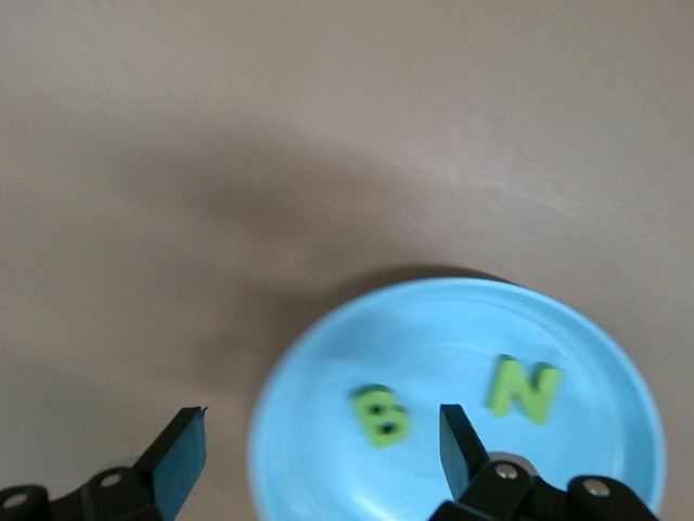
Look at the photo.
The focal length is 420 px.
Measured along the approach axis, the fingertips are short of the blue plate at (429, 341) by 0.051 meters.
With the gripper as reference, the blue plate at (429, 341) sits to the right.
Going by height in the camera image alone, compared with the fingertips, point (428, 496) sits lower.
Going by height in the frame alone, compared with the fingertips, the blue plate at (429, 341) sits higher.
